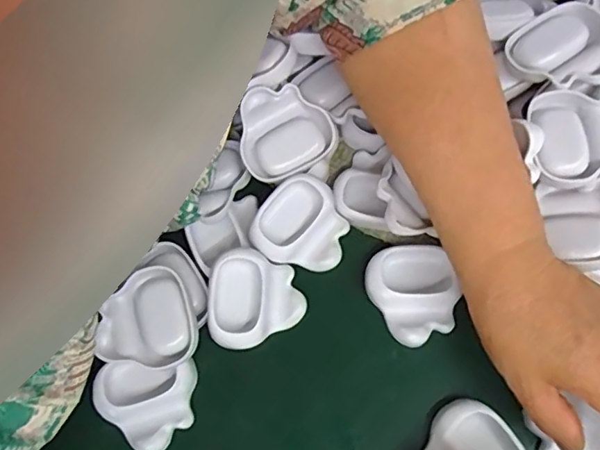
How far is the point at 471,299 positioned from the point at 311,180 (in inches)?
4.96

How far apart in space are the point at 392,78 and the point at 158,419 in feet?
0.816

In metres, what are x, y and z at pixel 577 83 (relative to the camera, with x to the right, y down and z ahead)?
(0.175, -0.089, 0.345)

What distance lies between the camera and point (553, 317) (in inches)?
10.97

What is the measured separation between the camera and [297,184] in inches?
14.33

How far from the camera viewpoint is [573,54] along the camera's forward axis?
35.5 centimetres

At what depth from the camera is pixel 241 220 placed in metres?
0.378

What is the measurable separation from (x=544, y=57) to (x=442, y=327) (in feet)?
0.615

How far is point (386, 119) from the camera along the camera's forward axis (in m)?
0.330

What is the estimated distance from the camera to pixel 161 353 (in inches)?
13.16

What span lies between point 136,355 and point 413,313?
0.570 ft

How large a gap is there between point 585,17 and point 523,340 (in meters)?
0.219

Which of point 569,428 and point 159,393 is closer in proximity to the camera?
point 569,428

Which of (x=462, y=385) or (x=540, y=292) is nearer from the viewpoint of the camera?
(x=540, y=292)

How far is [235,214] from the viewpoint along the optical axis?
0.378m

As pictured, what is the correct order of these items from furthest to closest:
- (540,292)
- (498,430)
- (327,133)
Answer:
(327,133) > (498,430) > (540,292)

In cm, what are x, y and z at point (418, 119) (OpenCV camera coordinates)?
(6.8, -6.1, 31.3)

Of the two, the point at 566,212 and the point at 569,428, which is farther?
the point at 566,212

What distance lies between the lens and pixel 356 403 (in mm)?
343

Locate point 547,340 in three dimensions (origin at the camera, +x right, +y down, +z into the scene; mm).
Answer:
(127, 59, 280)

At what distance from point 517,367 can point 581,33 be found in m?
0.219

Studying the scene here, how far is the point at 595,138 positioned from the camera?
0.337m

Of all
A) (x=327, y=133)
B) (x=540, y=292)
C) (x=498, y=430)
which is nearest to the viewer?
(x=540, y=292)
